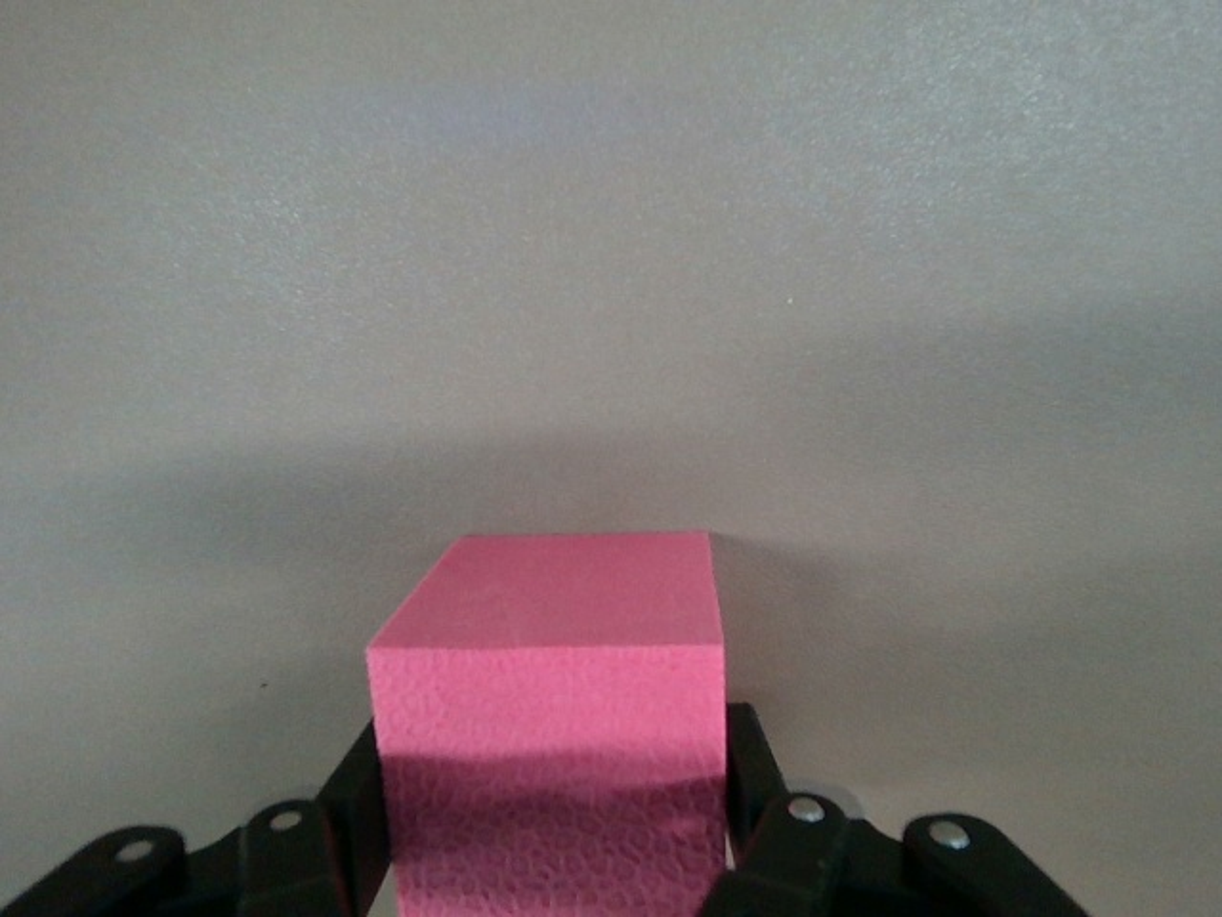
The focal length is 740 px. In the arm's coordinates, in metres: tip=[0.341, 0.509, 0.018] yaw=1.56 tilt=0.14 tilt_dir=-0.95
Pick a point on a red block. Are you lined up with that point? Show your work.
Red block: pixel (550, 755)
Going straight down, the gripper lands at: (567, 730)
Error right in the image ≈ 0.004 m
Error up in the image ≈ 0.017 m, after correcting for the viewing angle (in raw pixels, the point is below the landing spot)
Image right, in the arm's axes = (cos(yaw), sin(yaw)) = (cos(1.56), sin(1.56)) = (0.011, 1.000)
Image up, in the arm's axes = (-sin(yaw), cos(yaw)) = (-1.000, 0.011)
Move = error right · image right + error up · image up = 0.004 · (0.011, 1.000) + 0.017 · (-1.000, 0.011) = (-0.017, 0.004) m
Target = tip + move = (0.341, 0.509) + (-0.017, 0.004) = (0.324, 0.513) m
Distance to move = √((-0.017)² + 0.004²) = 0.017 m
Lined up (within 0.02 m)? 0.017 < 0.02, so yes
